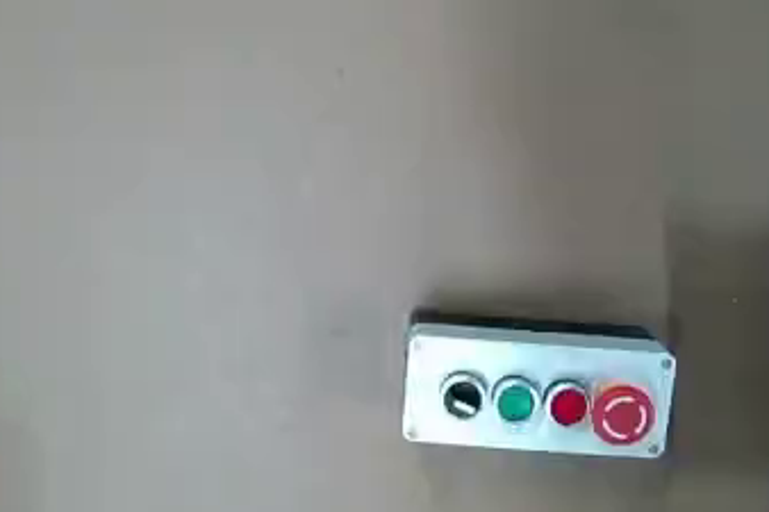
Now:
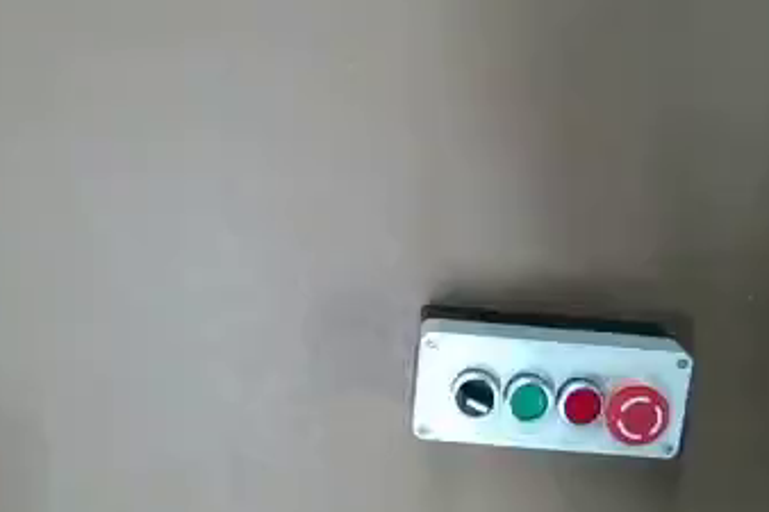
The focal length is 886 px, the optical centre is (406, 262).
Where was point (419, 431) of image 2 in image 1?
[409, 433]
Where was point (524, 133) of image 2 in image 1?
[509, 139]
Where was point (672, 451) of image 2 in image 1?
[658, 450]
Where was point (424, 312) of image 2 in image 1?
[413, 317]
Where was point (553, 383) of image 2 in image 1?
[540, 385]
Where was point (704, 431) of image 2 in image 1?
[689, 430]
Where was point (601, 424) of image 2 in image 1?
[587, 424]
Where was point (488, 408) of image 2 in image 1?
[475, 410]
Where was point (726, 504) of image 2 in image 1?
[715, 503]
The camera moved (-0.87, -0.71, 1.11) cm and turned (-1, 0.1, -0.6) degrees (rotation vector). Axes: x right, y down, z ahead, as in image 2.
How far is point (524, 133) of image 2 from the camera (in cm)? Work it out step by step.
Match in image 1: (509, 139)
Lens distortion: small
Corrected for the turn = (509, 139) rotated by (1, -0.1, 0.6) degrees = (509, 124)
Parallax in x = 509 - 524 = -15 px
Pixels from centre = 509 - 406 = 103 px
Depth = (focal length * move right - pixels from centre * move ahead) / parallax = (886 * (-0.87) - 103 * 1.11) / (-15) = (-770.82 - 114.33) / (-15) = -885.15 / (-15) = 59.0 cm
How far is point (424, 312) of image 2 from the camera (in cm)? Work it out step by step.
Match in image 1: (413, 317)
Lens distortion: small
Corrected for the turn = (413, 317) rotated by (1, -0.1, 0.6) degrees = (411, 302)
Parallax in x = 411 - 424 = -13 px
Pixels from centre = 411 - 406 = 5 px
Depth = (focal length * move right - pixels from centre * move ahead) / parallax = (886 * (-0.87) - 5 * 1.11) / (-13) = (-770.82 - 5.55) / (-13) = -776.37 / (-13) = 59.7 cm
